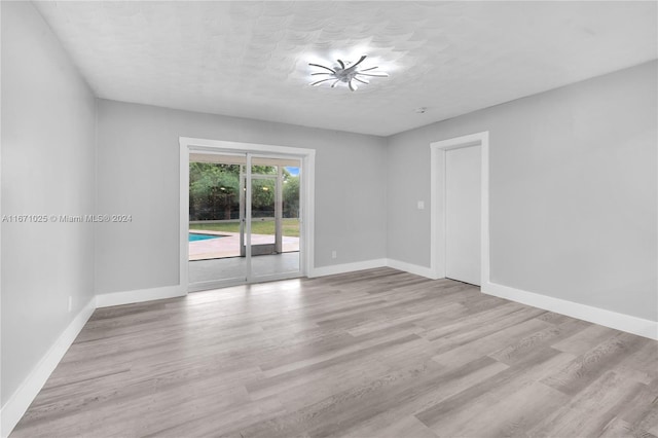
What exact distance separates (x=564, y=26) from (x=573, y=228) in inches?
85.8

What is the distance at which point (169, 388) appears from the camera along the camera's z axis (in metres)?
2.24

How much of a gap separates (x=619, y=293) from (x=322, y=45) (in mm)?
3758

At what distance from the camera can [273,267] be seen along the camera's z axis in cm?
583

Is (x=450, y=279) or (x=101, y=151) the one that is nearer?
(x=101, y=151)

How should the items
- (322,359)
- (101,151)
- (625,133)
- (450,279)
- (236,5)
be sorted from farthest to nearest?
1. (450,279)
2. (101,151)
3. (625,133)
4. (322,359)
5. (236,5)

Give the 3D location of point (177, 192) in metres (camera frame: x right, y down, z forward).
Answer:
(-2.10, -0.36, 4.43)

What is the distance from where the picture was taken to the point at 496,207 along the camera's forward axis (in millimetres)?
4359

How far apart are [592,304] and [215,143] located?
507 centimetres

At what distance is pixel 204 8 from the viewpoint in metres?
2.19

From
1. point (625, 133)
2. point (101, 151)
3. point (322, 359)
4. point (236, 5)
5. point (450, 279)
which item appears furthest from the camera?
point (450, 279)

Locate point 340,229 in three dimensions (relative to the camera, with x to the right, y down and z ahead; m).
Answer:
(0.22, 0.20, 5.84)

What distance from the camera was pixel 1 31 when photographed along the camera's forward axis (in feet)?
5.70

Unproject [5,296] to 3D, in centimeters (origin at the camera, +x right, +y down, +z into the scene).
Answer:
(-179, 43, 176)

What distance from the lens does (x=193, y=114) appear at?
4.51m

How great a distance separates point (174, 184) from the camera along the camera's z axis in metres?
4.40

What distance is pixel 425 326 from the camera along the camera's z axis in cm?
333

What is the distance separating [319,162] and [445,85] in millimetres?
2532

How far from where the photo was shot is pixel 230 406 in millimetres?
2033

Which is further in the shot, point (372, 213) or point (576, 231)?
point (372, 213)

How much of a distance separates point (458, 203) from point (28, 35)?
205 inches

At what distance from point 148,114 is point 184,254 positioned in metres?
1.93

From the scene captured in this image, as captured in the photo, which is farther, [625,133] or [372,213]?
[372,213]
